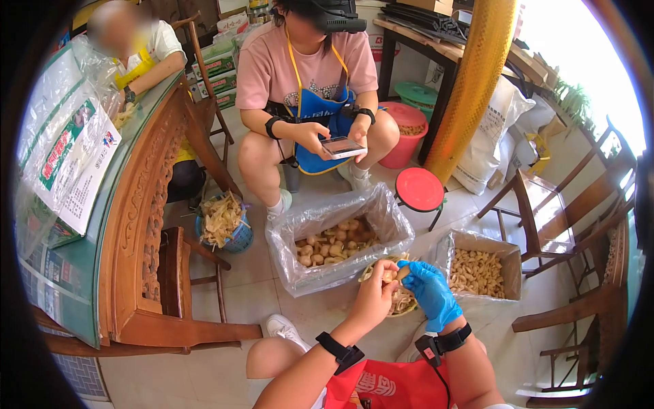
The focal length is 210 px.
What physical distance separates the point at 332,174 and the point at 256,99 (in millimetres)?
589

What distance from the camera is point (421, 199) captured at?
2.590 feet

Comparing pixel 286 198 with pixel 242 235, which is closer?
pixel 242 235

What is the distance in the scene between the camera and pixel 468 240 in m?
0.639

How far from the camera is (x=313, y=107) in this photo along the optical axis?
26.18 inches

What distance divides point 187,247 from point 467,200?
1.368 meters

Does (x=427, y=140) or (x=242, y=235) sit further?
(x=427, y=140)

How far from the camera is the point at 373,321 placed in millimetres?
294

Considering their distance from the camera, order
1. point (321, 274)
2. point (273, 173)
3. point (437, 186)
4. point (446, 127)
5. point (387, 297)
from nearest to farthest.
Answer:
point (387, 297) → point (321, 274) → point (273, 173) → point (446, 127) → point (437, 186)

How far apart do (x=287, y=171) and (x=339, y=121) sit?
412 mm

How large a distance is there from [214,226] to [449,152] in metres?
1.021

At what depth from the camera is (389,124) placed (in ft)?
1.975

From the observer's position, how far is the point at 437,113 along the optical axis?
85.1 cm

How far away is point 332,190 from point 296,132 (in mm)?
604

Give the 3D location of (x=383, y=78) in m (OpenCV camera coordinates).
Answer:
(0.357, -0.859, 1.221)

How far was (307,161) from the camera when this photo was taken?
77.4 cm

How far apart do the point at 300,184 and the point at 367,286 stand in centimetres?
81.4

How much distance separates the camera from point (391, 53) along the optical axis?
41.49 inches

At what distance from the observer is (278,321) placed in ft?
2.316

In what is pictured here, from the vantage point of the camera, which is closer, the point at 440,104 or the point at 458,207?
the point at 440,104

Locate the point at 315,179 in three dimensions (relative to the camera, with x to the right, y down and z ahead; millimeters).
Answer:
(-84, -122, 1073)

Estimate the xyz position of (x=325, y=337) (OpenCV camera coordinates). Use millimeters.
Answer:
(-10, 219, 290)

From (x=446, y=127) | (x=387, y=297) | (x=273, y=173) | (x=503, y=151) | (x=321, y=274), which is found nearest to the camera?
(x=387, y=297)
